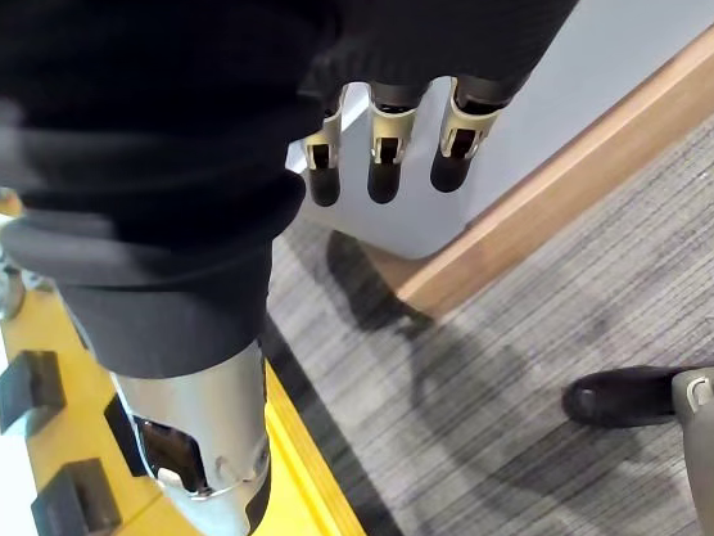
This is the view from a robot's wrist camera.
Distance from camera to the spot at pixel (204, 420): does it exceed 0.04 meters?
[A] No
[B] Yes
B
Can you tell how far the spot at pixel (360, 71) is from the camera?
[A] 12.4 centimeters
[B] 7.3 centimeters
B
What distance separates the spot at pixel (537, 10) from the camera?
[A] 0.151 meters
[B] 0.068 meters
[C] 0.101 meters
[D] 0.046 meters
B
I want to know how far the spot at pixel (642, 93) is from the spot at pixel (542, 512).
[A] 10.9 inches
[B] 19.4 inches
B
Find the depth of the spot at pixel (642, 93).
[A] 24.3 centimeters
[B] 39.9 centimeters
B
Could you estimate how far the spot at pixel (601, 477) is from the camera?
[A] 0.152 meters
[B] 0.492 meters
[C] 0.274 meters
B
